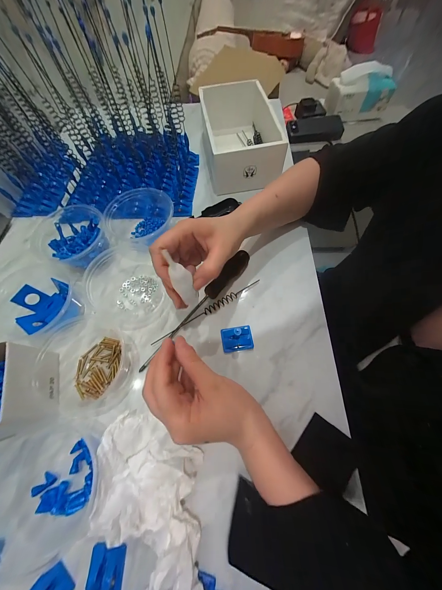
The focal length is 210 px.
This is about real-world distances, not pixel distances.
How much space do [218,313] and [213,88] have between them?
0.48 m

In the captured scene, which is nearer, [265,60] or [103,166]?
[103,166]

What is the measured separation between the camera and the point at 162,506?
22.4 cm

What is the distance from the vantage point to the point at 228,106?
47.7cm

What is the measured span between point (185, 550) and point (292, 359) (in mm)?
226

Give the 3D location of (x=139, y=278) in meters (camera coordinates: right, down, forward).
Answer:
(-0.138, -0.028, 0.358)

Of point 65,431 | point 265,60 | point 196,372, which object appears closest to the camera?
point 196,372

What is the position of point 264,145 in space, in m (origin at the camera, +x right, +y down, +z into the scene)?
(0.075, -0.255, 0.360)

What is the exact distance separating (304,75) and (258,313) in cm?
125.6

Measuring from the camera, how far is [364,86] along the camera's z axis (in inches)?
21.66

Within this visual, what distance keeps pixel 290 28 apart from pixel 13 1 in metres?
1.55

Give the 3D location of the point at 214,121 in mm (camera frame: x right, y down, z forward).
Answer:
(-15, -410, 499)

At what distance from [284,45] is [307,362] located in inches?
53.99

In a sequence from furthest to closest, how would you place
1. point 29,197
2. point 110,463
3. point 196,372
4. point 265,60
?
point 265,60 → point 29,197 → point 110,463 → point 196,372

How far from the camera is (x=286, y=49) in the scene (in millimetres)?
954

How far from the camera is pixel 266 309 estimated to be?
331mm

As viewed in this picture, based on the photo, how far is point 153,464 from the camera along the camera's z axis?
235 mm

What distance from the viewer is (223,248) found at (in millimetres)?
240

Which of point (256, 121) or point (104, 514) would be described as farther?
point (256, 121)

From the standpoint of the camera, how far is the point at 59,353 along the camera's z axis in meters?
0.31

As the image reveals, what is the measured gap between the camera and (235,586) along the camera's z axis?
0.21 metres

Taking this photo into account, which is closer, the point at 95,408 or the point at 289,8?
the point at 95,408

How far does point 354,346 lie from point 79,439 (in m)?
0.47
